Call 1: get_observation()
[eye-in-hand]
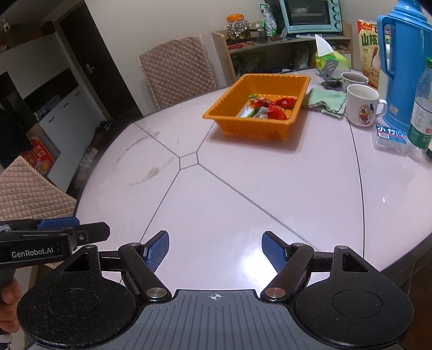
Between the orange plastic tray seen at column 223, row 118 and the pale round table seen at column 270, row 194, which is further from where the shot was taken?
orange plastic tray
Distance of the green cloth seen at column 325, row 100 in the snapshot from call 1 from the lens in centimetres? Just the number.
43.6
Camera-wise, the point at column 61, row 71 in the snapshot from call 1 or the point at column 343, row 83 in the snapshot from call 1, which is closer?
point at column 343, row 83 in the snapshot from call 1
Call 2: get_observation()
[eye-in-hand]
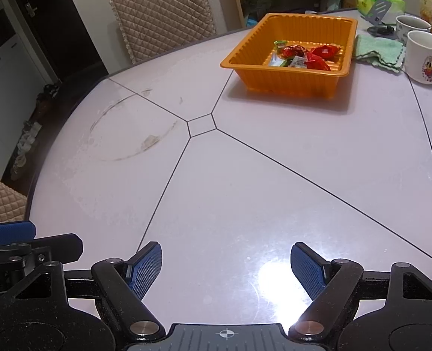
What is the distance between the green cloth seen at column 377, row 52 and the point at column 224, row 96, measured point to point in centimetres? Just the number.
31.8
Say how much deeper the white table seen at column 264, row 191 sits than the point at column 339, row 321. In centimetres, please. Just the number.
29.4
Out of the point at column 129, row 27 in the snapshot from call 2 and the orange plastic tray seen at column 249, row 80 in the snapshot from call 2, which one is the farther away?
point at column 129, row 27 in the snapshot from call 2
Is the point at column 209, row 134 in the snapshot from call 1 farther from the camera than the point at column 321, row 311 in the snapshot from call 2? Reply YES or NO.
YES
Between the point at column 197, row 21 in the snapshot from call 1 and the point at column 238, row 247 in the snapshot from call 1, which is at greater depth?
point at column 197, row 21 in the snapshot from call 1
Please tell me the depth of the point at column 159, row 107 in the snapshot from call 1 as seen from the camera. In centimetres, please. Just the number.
126.0
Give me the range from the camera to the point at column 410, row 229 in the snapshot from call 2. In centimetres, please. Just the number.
26.5
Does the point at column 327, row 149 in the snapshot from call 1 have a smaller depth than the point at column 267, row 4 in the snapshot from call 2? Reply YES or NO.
YES
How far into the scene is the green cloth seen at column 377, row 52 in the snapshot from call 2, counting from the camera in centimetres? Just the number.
44.4
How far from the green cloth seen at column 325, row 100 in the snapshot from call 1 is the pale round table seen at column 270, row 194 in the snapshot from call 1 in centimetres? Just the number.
31.6
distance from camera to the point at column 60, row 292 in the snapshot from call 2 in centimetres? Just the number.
6.5
